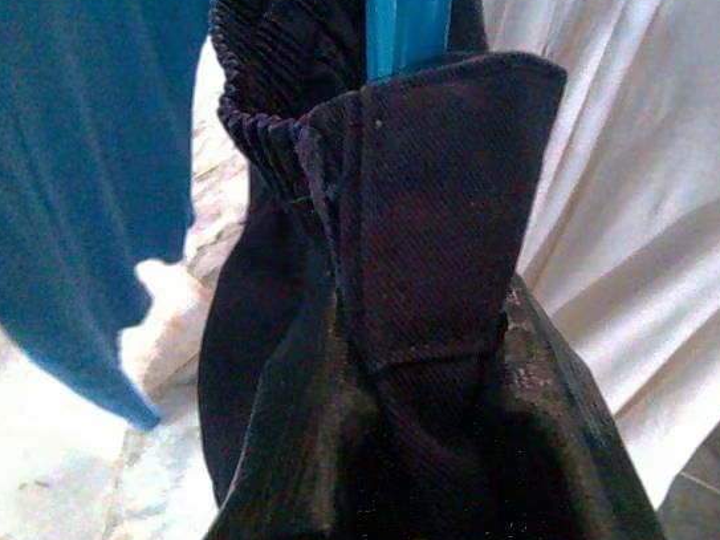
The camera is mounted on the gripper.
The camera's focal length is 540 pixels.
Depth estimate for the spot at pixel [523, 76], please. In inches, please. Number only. 2
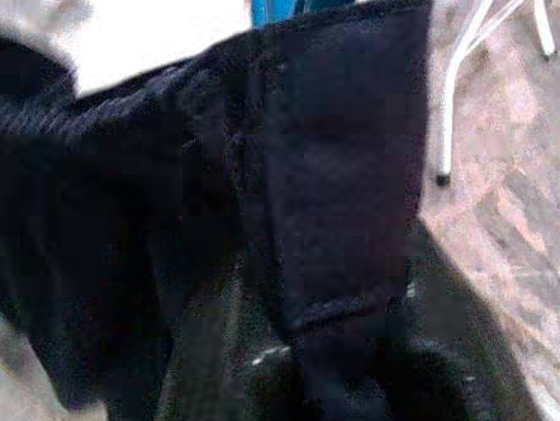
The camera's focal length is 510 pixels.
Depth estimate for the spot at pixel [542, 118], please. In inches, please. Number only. 48
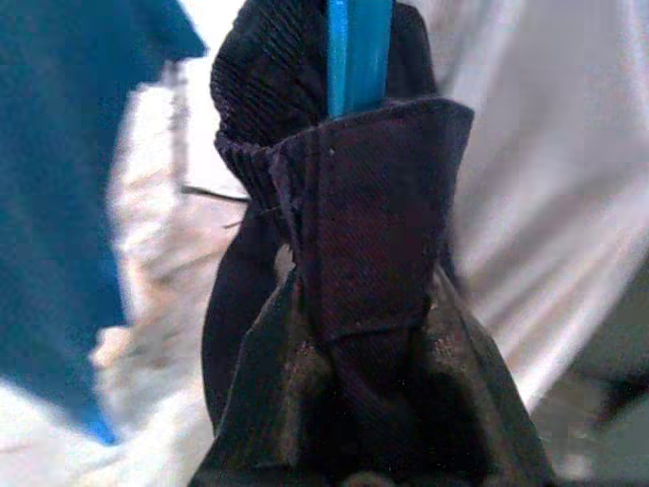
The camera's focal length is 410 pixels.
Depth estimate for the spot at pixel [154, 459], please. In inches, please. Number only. 27
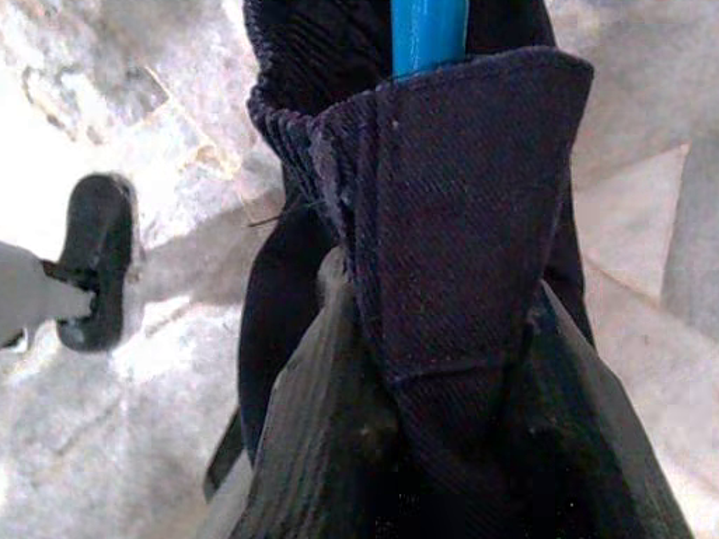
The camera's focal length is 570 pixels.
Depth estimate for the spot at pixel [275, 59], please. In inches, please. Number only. 4
